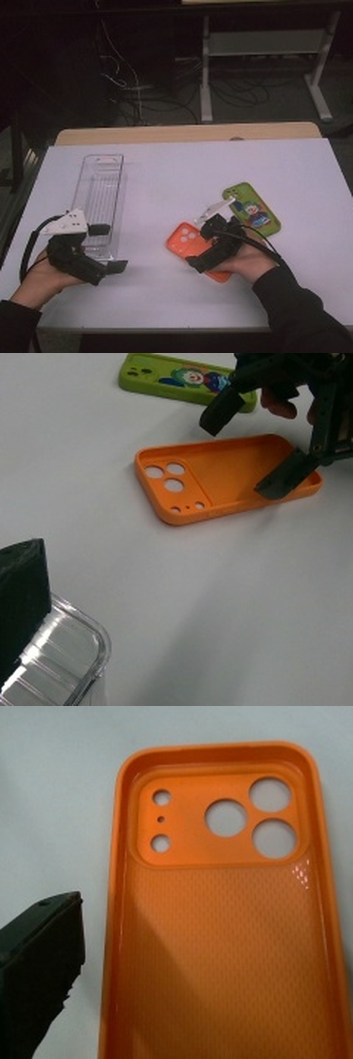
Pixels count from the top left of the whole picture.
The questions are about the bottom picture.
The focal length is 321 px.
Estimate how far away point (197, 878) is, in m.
0.121
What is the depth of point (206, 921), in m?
0.115
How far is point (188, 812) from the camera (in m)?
0.130
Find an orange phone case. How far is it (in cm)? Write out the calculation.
Pixel: (224, 927)
Endpoints: (108, 900), (334, 900)
Apparent size = 334 - 108 = 226 px
Real size ≈ 7.9 cm
Distance from the camera = focal length * real size / apparent size = 321 * 7.9 / 226 = 11.2 cm
